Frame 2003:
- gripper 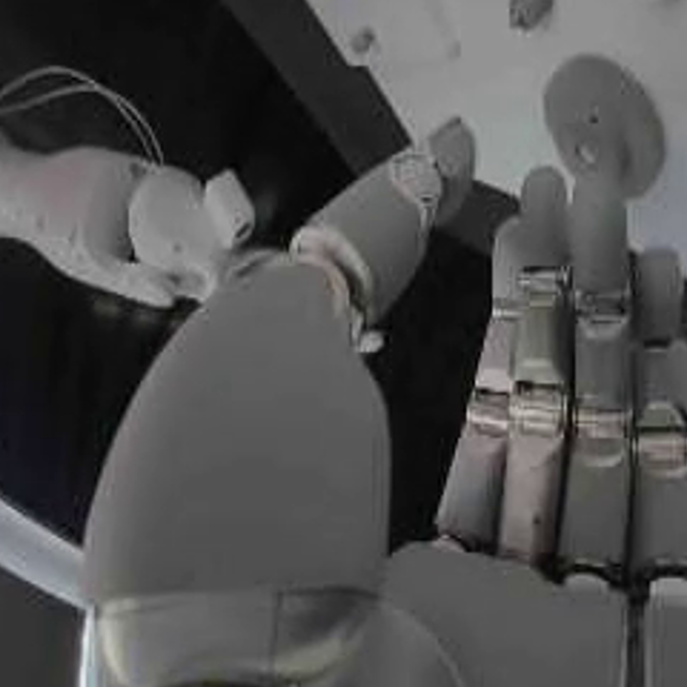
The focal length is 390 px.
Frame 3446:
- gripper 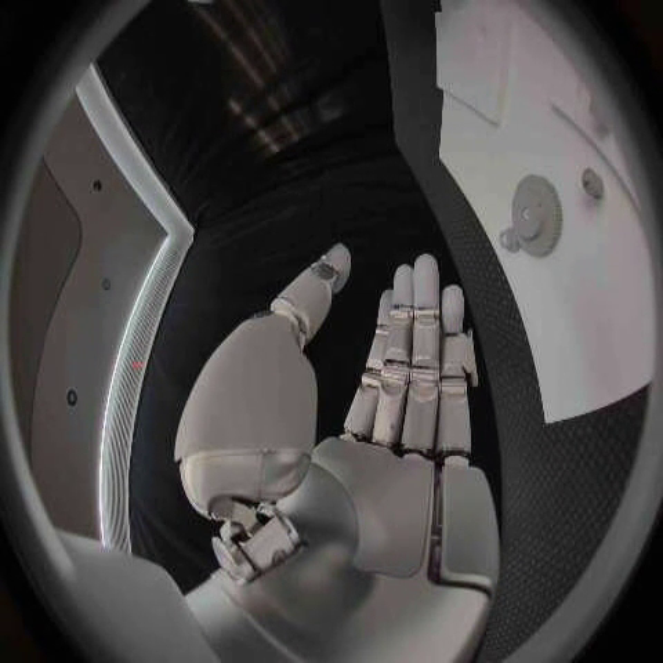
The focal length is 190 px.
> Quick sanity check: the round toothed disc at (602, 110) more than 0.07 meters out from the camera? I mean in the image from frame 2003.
Yep
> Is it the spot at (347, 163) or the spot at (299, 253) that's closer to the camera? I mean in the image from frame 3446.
The spot at (299, 253)
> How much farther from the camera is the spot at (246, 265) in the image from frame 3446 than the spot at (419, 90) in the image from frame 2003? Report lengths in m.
0.786 meters
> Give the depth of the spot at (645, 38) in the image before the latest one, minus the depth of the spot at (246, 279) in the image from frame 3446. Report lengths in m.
-0.915 meters
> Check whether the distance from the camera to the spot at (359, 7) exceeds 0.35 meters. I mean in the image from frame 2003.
Nope
